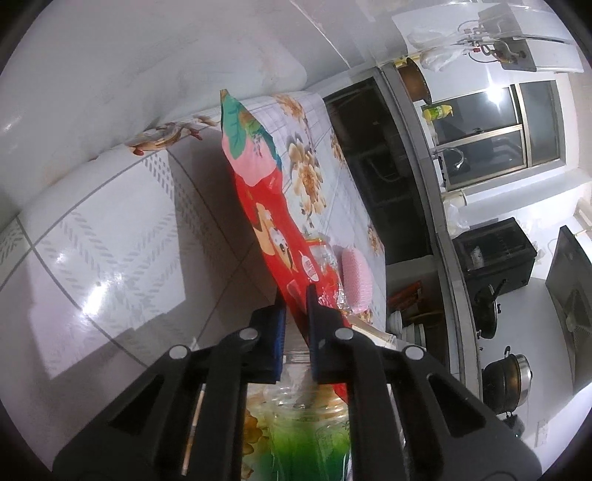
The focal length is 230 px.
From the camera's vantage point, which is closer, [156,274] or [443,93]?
[156,274]

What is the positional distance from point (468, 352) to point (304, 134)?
35.15 inches

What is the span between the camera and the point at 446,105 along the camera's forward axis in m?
1.156

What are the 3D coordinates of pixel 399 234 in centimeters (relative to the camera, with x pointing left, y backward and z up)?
(-74.9, -156.2, 1.0)

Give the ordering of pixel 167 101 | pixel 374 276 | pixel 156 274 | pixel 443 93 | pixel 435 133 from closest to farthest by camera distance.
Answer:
pixel 156 274 → pixel 167 101 → pixel 374 276 → pixel 443 93 → pixel 435 133

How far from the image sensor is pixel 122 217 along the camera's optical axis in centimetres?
8.7

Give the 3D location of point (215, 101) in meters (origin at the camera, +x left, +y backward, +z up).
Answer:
(0.081, -0.185, 0.132)

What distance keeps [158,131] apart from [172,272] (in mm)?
92

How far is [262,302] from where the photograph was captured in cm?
17.7

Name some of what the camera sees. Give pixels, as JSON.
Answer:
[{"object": "red snack bag", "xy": [266, 207]}]

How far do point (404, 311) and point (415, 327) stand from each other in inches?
6.81

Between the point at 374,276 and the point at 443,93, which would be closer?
the point at 374,276

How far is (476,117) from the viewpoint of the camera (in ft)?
3.812

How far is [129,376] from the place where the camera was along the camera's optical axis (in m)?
0.069

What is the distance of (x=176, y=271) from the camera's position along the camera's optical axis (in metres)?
0.113

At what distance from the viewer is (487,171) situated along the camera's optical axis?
54.61 inches

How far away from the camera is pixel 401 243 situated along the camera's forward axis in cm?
145.8

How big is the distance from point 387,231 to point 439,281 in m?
0.630
